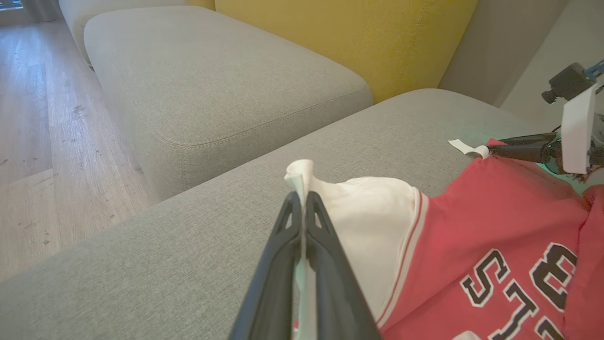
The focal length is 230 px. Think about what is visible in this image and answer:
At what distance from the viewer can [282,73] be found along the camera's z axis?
0.53 m

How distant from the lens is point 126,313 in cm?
16.1

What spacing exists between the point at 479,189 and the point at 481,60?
0.68 m

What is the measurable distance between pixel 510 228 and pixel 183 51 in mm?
717

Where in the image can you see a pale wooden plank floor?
(38, 141)

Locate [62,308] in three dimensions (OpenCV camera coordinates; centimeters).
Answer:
(-18.2, 9.7, 16.3)

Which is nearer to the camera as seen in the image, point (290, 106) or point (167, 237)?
point (167, 237)

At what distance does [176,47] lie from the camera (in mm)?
589

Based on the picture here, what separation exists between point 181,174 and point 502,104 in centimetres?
92.6

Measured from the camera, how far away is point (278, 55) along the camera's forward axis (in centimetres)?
60.3

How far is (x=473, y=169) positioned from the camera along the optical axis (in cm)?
28.7

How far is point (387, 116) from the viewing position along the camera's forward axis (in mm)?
414

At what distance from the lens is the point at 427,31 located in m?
0.55

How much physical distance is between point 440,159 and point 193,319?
329mm

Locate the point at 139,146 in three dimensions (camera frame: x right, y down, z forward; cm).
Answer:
(-31.5, -6.5, 44.0)

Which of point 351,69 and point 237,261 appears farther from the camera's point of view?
point 351,69

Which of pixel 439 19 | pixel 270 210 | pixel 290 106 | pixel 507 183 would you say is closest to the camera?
pixel 270 210

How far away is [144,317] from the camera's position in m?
0.16
